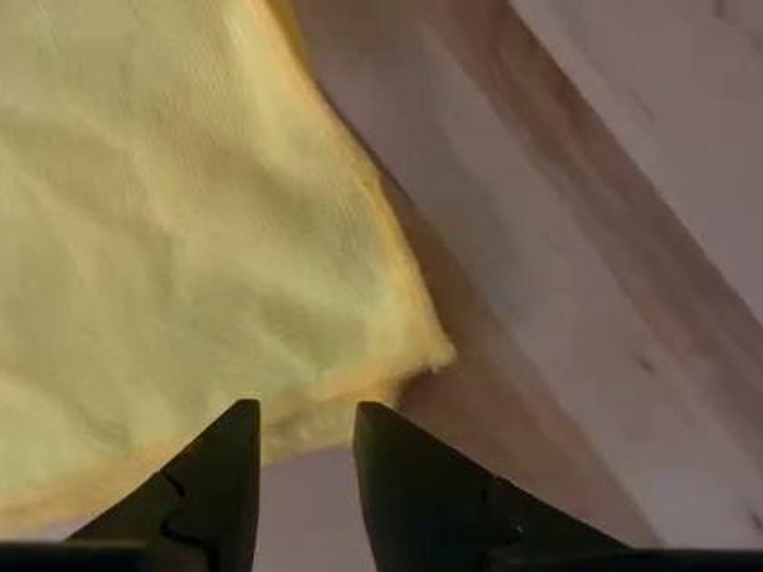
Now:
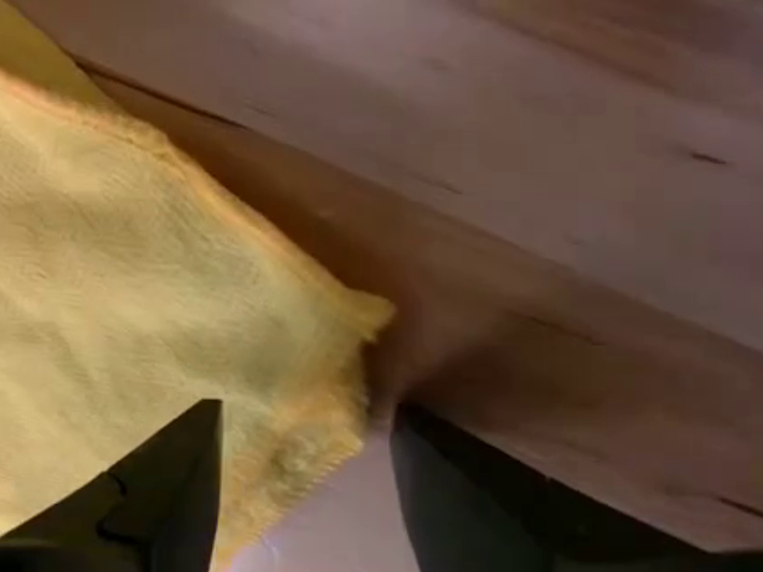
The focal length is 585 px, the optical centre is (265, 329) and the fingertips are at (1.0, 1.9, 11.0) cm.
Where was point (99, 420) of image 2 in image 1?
[159, 325]
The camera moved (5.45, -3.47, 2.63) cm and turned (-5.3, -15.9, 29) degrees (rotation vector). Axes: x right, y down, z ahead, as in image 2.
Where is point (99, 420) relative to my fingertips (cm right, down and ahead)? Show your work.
In image 1: (159, 325)
Lens distortion: small
Without the rotation = (159, 325) rotated by (5.3, 15.9, -29) degrees = (314, 284)
Parallax in x = 314 - 99 = 215 px
Pixels from centre = 314 - 265 = 49 px
Depth = (focal length * move right - pixels from centre * move ahead) / parallax = (585 * 5.45 - 49 * 2.63) / 215 = (3188.25 - 128.87) / 215 = 3059.38 / 215 = 14.2 cm
Right of the camera = (x - centre x) * depth / focal length = (99 - 265) * 14.2 / 585 = -4.0 cm
Down from the camera = (y - centre y) * depth / focal length = (420 - 329) * 14.2 / 585 = 2.2 cm
From the fingertips = (right, down, depth) - fingertips = (-4.0, 2.2, 14.2) - (1.0, 1.9, 11.0) = (-5.0, 0.3, 3.2) cm
Between the fingers? no
